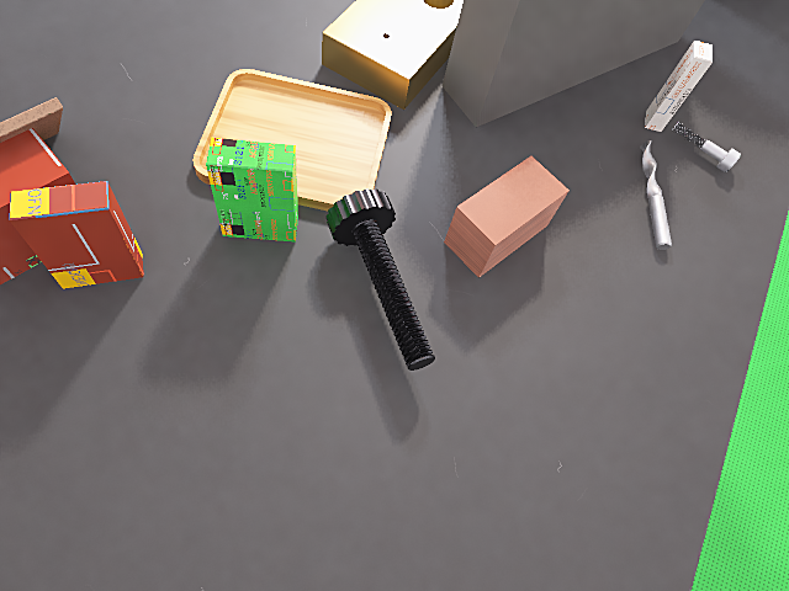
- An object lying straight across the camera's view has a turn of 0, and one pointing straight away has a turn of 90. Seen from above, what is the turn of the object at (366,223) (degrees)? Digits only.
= 69
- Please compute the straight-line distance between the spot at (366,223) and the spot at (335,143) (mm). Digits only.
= 102
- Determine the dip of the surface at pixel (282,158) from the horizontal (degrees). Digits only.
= 0
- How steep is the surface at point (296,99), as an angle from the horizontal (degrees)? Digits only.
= 0
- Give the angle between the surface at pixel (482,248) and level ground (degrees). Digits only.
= 90
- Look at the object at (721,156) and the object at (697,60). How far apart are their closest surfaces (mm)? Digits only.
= 7
